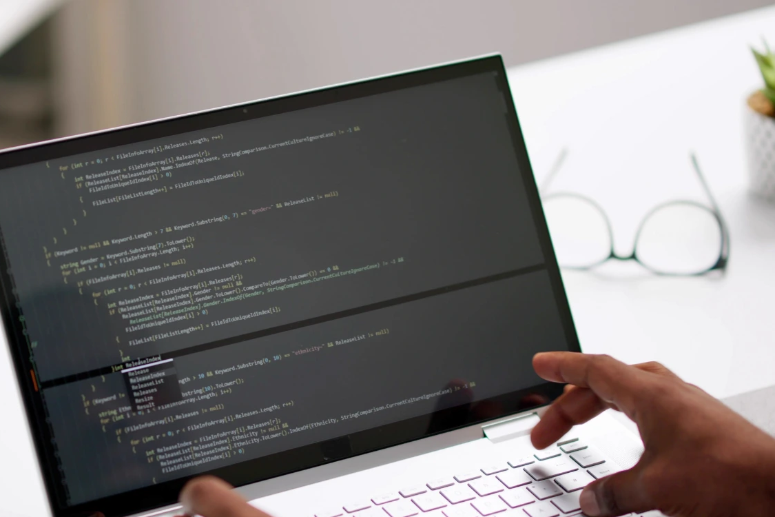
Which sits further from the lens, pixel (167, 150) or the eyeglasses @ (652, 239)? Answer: the eyeglasses @ (652, 239)
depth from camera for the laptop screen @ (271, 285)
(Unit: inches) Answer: Its depth is about 40.1 inches.
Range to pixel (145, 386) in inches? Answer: It's about 38.7 inches away.
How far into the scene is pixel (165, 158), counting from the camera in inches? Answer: It's roughly 39.8 inches from the lens.
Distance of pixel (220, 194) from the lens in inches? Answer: That's 40.1 inches.
